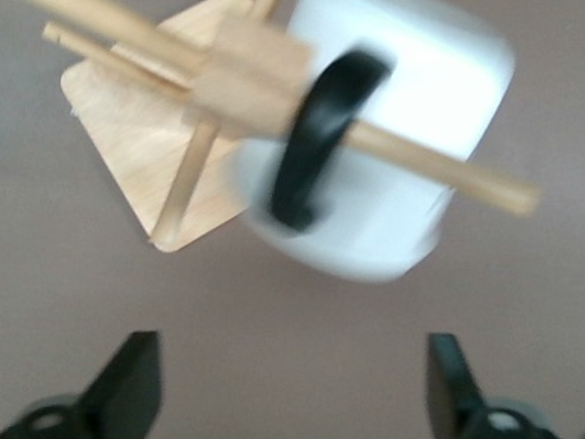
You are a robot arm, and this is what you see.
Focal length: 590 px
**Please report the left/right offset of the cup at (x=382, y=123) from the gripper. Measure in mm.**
27 mm right

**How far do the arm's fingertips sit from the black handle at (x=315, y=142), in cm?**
6.6 cm

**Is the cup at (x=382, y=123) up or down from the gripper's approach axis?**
up

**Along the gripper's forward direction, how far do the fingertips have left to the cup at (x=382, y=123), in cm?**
3.5 cm

